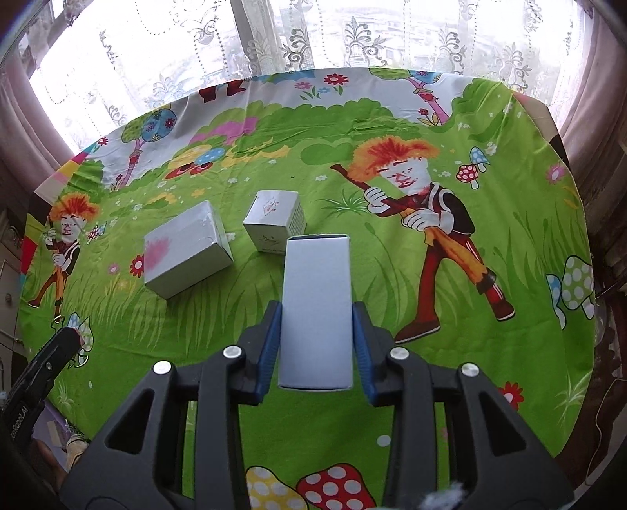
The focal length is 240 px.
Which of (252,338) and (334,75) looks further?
(334,75)

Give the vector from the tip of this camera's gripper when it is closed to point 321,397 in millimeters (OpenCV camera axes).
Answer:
(2, 73, 18)

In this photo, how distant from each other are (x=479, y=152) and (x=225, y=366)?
1.058 feet

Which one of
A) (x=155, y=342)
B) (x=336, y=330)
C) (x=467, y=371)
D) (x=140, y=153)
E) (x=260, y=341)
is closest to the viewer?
(x=467, y=371)

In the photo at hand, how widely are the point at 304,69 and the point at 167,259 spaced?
1.423 ft

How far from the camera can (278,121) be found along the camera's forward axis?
0.353 metres

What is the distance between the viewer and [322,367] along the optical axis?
99mm

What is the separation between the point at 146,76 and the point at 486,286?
2.423 ft

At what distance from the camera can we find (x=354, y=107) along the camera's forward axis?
13.47 inches

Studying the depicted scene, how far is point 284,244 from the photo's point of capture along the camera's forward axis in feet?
0.668

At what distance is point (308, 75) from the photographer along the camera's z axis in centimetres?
38.1

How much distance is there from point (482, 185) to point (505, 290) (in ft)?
0.420

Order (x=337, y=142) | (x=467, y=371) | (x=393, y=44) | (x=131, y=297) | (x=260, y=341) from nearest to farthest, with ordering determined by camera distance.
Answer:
1. (x=467, y=371)
2. (x=260, y=341)
3. (x=131, y=297)
4. (x=337, y=142)
5. (x=393, y=44)

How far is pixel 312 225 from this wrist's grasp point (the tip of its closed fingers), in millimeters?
118

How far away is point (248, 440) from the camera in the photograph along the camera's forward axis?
0.131 meters

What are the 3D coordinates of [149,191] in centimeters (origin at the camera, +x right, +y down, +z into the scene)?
(-27.8, -8.6, 32.1)

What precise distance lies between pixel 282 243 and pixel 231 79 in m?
0.481

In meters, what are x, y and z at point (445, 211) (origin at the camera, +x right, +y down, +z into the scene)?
(0.134, -0.033, 0.225)

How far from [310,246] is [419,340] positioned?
0.112 meters

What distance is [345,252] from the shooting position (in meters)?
0.129

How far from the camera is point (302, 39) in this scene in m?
0.341

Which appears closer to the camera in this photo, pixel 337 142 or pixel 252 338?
pixel 252 338

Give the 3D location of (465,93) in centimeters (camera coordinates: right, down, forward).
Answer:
(22.6, -23.0, 26.3)

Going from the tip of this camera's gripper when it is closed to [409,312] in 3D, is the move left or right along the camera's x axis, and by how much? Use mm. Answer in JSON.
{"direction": "right", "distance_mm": 71}

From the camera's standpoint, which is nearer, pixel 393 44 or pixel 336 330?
pixel 336 330

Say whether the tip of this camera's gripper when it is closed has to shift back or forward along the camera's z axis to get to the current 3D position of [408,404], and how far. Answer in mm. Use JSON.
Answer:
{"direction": "back", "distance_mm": 76}

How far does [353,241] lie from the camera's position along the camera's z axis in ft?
0.718
